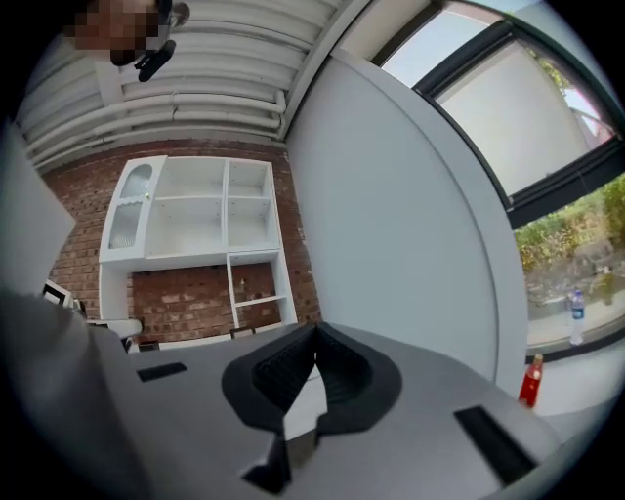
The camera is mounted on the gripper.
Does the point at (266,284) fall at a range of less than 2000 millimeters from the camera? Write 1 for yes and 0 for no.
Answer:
1
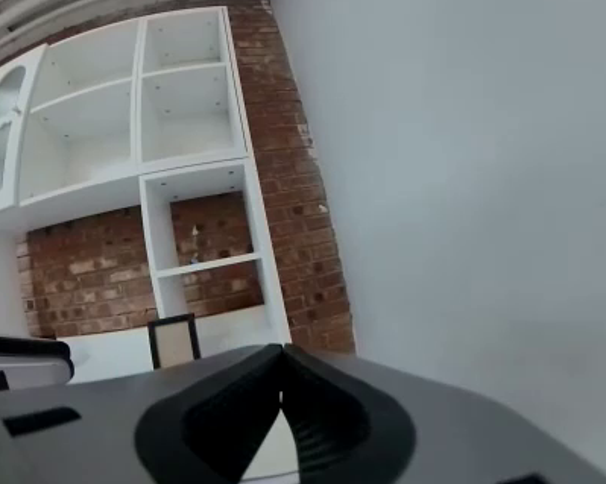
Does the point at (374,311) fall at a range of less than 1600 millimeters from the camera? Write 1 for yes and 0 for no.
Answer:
1
